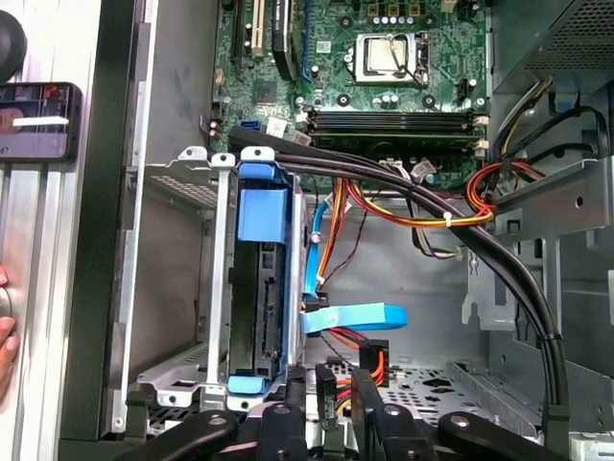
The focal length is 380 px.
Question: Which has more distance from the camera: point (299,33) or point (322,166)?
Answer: point (299,33)

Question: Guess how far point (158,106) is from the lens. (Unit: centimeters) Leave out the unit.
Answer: 25.3

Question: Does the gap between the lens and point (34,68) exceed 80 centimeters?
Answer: no

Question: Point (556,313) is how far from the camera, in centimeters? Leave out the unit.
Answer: 21.3

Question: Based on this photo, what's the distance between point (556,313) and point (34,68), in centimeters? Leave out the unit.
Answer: 50.1

